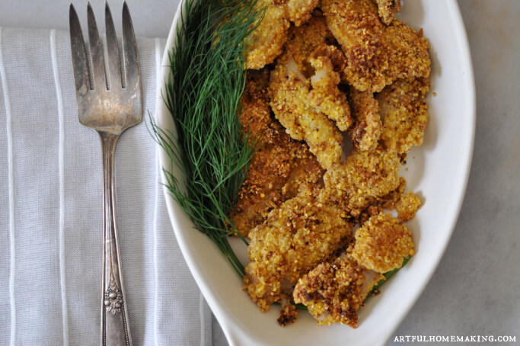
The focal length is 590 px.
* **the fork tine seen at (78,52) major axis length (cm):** 4.0
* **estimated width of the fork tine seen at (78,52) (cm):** 0.6
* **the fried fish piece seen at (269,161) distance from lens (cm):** 25.4
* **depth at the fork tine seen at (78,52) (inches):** 10.4
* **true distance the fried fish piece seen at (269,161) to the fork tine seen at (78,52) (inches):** 3.9
